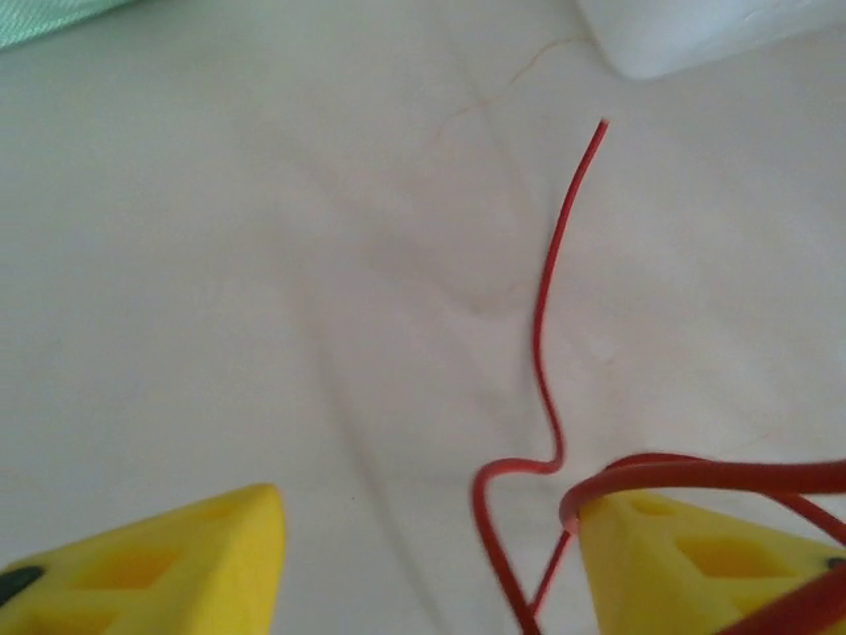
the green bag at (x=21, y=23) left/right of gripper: Left
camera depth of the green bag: 6.9 inches
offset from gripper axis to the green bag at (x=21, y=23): Left: 5.5 inches / up: 3.4 inches
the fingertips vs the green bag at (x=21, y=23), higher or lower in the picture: Lower
